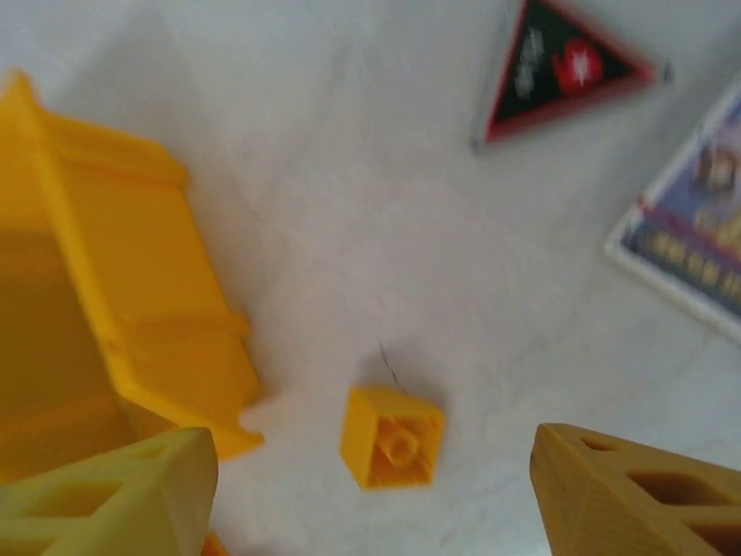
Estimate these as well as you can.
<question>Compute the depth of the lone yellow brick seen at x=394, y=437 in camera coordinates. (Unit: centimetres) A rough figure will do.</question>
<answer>About 18 centimetres.</answer>
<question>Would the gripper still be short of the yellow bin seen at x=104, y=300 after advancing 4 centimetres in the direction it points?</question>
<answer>Yes.</answer>
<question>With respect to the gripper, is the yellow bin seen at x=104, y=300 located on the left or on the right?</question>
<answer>Left.</answer>
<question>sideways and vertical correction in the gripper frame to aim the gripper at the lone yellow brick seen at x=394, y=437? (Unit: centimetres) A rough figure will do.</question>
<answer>Go 1 centimetre to the right and 6 centimetres down.</answer>
